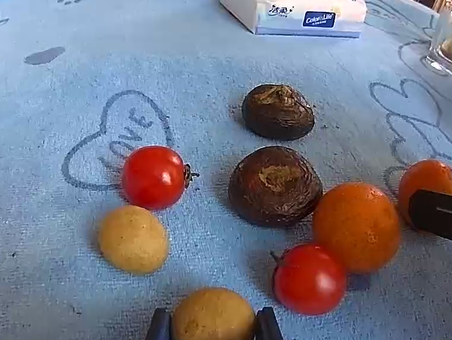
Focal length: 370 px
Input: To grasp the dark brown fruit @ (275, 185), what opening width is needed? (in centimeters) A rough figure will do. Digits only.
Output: 4
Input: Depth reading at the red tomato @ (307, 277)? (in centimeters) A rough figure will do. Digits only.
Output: 13
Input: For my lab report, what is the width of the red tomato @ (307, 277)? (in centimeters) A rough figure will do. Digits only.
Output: 3
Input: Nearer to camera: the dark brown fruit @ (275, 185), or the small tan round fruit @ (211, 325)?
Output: small tan round fruit
